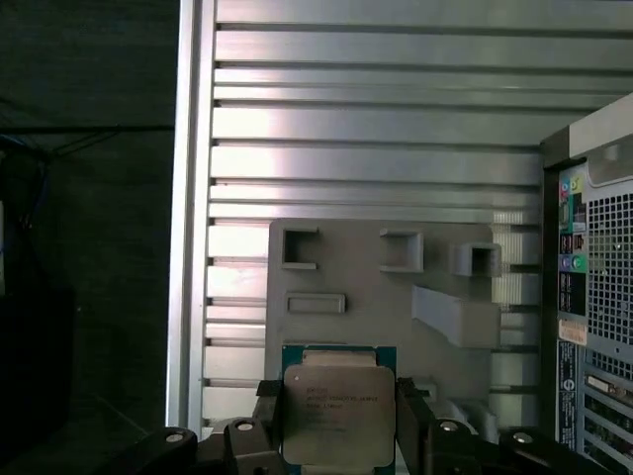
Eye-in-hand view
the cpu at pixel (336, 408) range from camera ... 14.9 centimetres
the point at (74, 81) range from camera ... 127.7 centimetres
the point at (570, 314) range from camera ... 34.9 centimetres
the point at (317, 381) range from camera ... 15.0 centimetres
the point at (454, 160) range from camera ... 39.1 centimetres
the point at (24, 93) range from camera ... 127.9 centimetres
